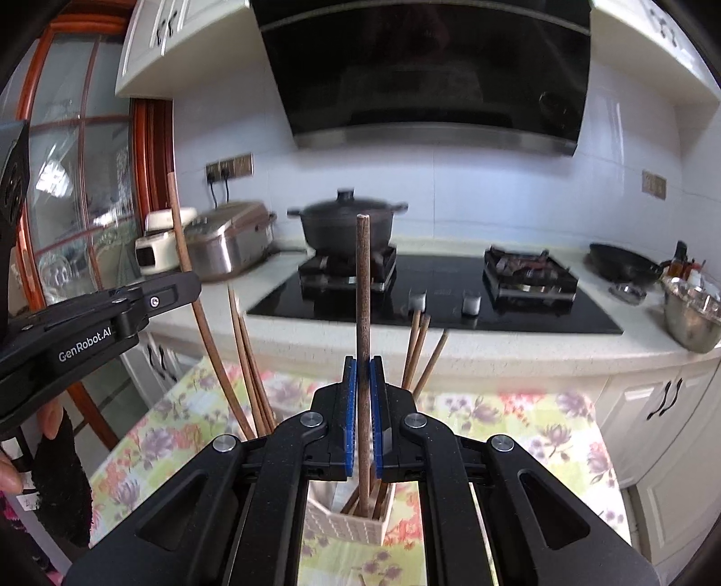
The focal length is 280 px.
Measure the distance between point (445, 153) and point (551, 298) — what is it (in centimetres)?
55.9

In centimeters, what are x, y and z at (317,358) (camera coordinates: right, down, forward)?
(-7.5, 10.0, 45.5)

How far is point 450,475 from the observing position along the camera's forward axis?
0.056 m

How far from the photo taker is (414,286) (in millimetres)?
632

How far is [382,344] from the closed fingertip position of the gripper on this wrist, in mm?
313

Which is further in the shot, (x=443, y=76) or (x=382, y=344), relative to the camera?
(x=443, y=76)

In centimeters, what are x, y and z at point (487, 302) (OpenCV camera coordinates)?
(26.3, 0.9, 54.2)

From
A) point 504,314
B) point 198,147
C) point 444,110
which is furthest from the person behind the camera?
point 198,147

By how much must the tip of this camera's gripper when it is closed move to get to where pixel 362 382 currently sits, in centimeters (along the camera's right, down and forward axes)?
(-0.1, 0.1, -0.9)

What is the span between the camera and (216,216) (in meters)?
0.718

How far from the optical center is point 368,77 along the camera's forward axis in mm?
575

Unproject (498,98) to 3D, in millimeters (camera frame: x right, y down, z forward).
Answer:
(369, -542, 546)

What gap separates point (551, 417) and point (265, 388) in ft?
1.695

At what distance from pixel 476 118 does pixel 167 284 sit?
816 millimetres

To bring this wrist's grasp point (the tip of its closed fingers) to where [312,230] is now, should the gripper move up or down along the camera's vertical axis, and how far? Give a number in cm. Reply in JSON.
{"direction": "up", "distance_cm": 19.3}

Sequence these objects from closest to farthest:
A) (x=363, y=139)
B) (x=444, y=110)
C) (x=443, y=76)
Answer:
(x=443, y=76)
(x=444, y=110)
(x=363, y=139)

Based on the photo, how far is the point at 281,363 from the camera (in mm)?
505

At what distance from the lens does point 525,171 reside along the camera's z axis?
0.742 metres

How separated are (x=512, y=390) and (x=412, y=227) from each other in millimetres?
653

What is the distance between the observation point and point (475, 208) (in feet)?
2.760

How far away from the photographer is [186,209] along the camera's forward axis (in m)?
0.837

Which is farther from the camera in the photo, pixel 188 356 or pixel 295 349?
pixel 188 356

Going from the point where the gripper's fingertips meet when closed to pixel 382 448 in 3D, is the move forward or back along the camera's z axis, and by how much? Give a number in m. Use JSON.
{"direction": "back", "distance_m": 0.056}

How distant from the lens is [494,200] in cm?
81.3

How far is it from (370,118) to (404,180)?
0.812 ft

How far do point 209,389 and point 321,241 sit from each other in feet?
1.340

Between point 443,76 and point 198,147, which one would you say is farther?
point 198,147
